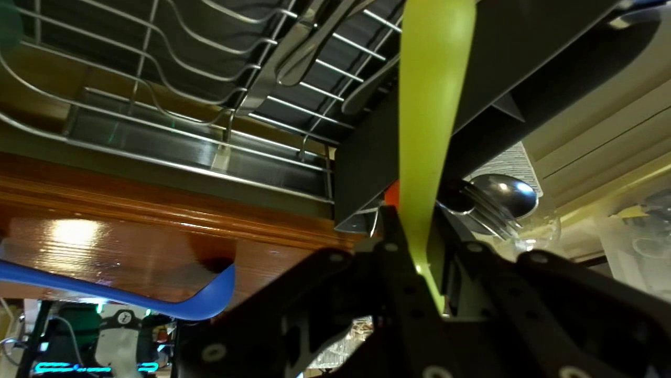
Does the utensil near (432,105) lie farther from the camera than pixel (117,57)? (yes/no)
no
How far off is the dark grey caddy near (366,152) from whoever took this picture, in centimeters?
38.3 cm
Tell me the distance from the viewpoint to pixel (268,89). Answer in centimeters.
36.4 cm
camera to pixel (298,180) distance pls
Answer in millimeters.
429 mm
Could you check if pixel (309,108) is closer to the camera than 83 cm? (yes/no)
yes
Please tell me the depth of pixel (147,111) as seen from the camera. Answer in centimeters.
35.7 cm
